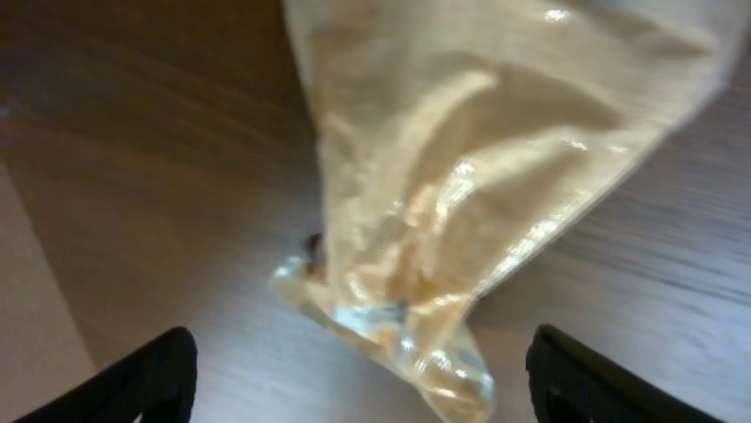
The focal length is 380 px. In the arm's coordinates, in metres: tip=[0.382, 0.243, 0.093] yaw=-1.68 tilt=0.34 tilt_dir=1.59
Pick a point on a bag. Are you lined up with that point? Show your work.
Bag: pixel (469, 176)
Where the gripper would land: (445, 189)
Gap right in the image ≈ 0.010 m
Gap up in the image ≈ 0.007 m
Image right, in the arm's axes = (cos(yaw), sin(yaw)) = (cos(-1.68), sin(-1.68)) = (-0.109, -0.994)
Image up, in the arm's axes = (-sin(yaw), cos(yaw)) = (0.994, -0.109)
Move = gap right × image right + gap up × image up = 0.010 × (-0.109, -0.994) + 0.007 × (0.994, -0.109) = (0.006, -0.011) m
New position = tip + move = (0.382, 0.243) + (0.006, -0.011) = (0.388, 0.232) m
Distance to move = √(0.006² + (-0.011)²) = 0.013 m
Lined up (within 0.02 m)? 0.013 < 0.02, so yes
